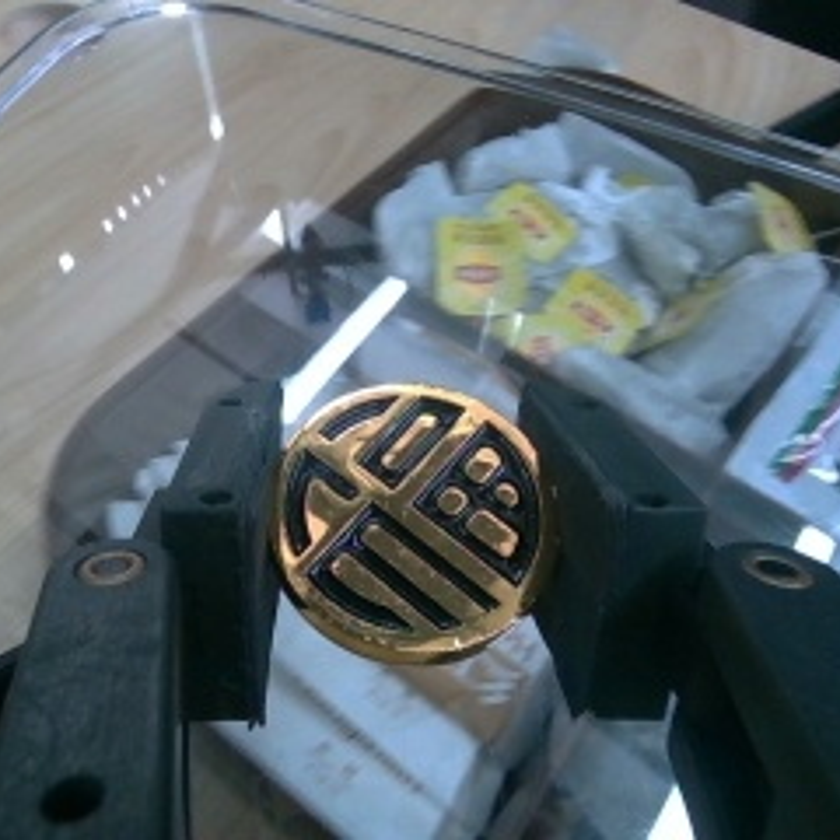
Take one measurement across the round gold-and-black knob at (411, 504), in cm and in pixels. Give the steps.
Real size ~ 3.7 cm
Opposite edges: (411, 386), (411, 663)
Size in the image = 663 - 386 = 277 px
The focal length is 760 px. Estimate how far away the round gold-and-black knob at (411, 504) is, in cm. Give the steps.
Distance from the camera = focal length * real size / size in the image = 760 * 3.7 / 277 = 10.2 cm
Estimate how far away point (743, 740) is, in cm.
6.3
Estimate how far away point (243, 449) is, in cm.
9.0
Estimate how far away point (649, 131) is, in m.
0.268
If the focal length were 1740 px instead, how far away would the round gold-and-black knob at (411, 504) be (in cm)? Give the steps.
Distance from the camera = focal length * real size / size in the image = 1740 * 3.7 / 277 = 23.2 cm
